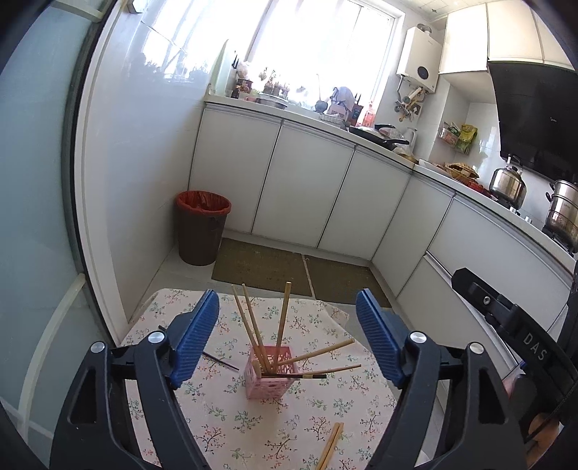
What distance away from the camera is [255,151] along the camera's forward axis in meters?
1.034

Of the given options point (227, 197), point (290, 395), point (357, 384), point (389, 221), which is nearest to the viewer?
point (290, 395)

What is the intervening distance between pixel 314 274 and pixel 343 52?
5.620ft

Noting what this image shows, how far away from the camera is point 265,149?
1036 mm

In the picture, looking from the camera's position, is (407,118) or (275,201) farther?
(407,118)

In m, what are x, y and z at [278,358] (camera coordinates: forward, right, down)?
(0.367, -0.019, 0.225)

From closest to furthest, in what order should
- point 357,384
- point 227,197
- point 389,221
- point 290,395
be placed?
1. point 290,395
2. point 357,384
3. point 227,197
4. point 389,221

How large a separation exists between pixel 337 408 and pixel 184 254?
91.3 cm

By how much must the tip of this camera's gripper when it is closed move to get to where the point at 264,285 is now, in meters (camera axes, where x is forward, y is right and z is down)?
(0.906, -0.116, 0.196)

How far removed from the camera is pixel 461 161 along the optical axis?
125.3cm

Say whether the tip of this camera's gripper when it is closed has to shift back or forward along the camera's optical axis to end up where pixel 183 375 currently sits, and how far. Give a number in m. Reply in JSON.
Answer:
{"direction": "back", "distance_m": 0.061}

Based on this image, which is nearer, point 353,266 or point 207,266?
point 207,266

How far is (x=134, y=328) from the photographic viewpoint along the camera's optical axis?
14.44 inches

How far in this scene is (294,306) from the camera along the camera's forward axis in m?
0.585

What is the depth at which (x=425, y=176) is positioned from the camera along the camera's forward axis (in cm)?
102.6

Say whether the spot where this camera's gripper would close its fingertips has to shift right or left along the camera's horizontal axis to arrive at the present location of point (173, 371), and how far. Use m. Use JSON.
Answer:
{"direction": "left", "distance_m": 0.043}

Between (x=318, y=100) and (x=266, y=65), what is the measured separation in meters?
0.496

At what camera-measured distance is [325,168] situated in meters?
1.106

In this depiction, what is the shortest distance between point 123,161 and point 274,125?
73.9 cm

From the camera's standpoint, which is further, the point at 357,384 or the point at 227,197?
the point at 227,197

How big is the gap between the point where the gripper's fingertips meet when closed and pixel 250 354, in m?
0.266

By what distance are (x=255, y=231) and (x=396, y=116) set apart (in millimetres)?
1427

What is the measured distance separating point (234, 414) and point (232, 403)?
2.3 centimetres

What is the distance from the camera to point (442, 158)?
1.319 meters

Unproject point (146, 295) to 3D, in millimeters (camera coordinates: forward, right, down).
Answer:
(745, -577, 237)

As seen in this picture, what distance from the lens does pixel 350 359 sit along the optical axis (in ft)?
1.581

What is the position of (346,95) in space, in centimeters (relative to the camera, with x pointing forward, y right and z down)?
(119.4, 37.0, -90.6)
